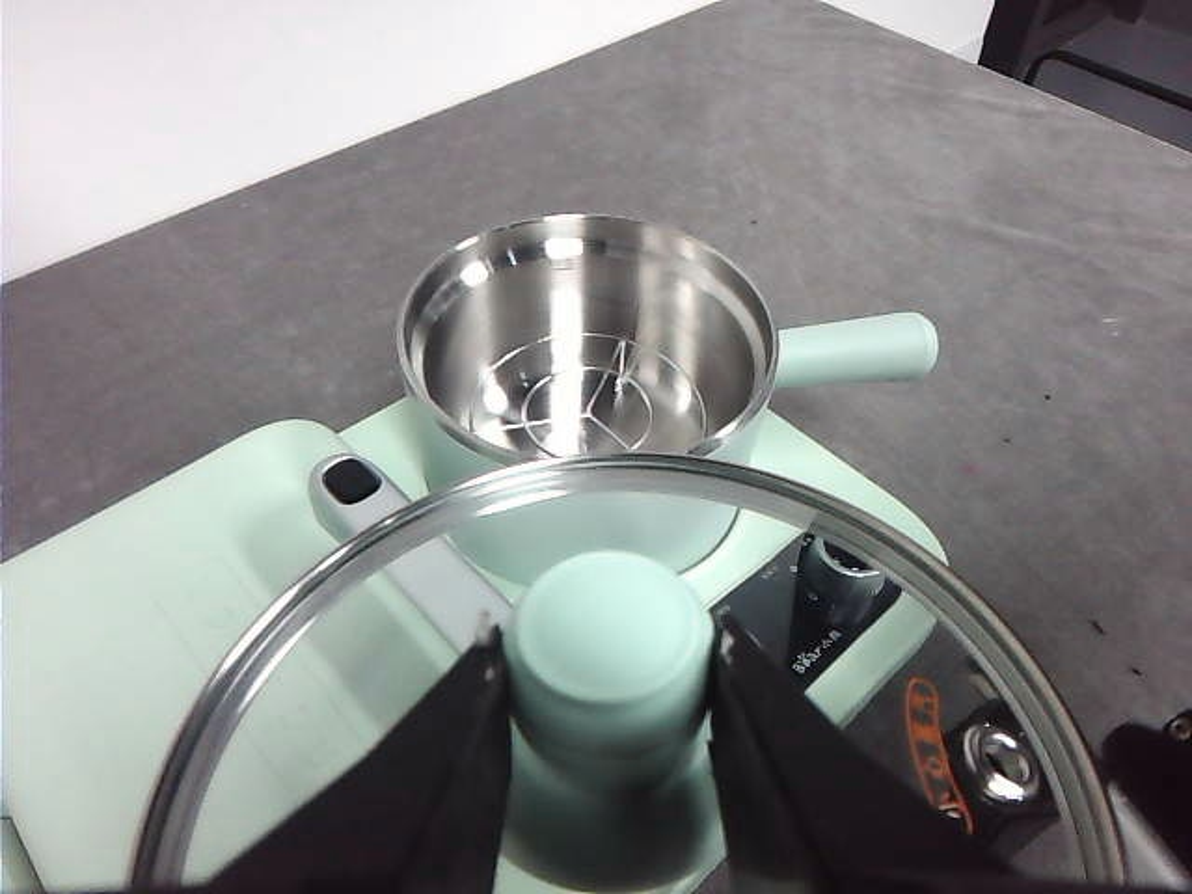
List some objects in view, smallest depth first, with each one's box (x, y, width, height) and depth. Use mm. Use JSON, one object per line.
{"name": "mint green electric stove", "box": [0, 400, 942, 488], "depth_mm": 314}
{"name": "mint green saucepan", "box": [397, 214, 542, 367], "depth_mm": 417}

